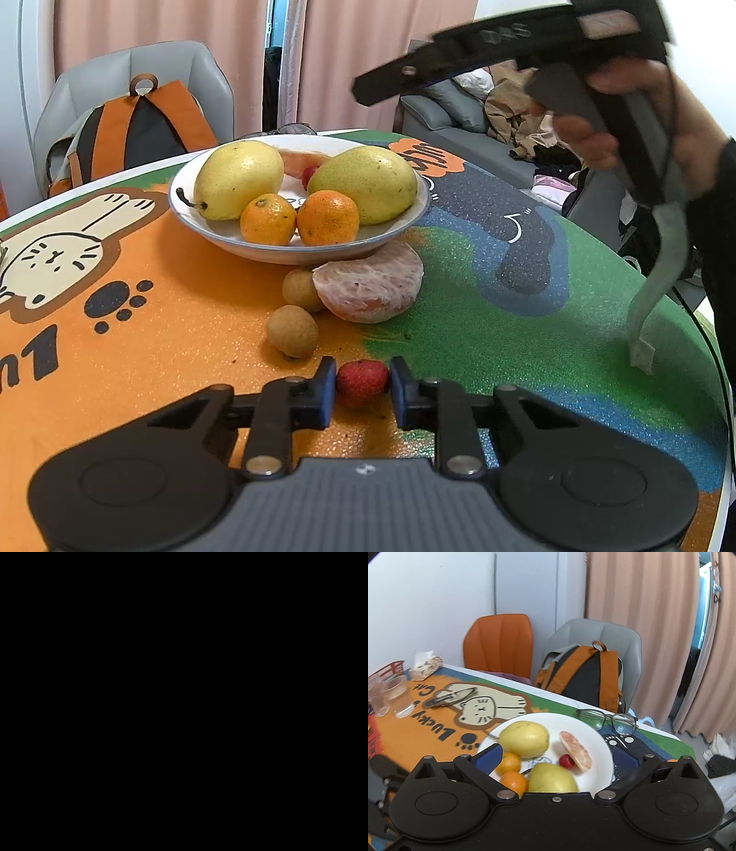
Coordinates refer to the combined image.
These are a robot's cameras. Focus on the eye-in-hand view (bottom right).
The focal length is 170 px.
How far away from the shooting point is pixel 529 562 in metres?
0.785

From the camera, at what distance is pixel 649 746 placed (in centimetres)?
31.0

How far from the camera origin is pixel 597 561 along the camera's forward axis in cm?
97.3

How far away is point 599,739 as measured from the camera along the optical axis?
0.895 feet

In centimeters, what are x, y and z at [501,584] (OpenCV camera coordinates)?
(-38.5, -82.5, 93.4)

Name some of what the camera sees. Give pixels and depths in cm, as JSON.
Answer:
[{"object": "plate", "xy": [598, 736], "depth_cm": 27.8}]

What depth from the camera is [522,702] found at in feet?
1.392

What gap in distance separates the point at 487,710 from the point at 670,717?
5.527 feet

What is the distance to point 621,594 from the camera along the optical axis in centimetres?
105.5

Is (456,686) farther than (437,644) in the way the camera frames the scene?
No

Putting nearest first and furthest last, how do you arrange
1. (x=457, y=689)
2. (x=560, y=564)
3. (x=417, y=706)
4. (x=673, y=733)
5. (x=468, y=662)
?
(x=417, y=706) → (x=457, y=689) → (x=560, y=564) → (x=468, y=662) → (x=673, y=733)

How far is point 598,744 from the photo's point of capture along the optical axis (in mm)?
268

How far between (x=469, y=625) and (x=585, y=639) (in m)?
0.769

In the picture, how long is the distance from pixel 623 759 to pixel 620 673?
1.875ft

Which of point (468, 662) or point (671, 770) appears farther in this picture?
point (468, 662)

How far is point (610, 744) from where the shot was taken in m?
0.317

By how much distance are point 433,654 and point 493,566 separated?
0.762 m

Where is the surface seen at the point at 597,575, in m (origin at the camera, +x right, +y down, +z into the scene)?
(0.316, -1.009, 1.042)
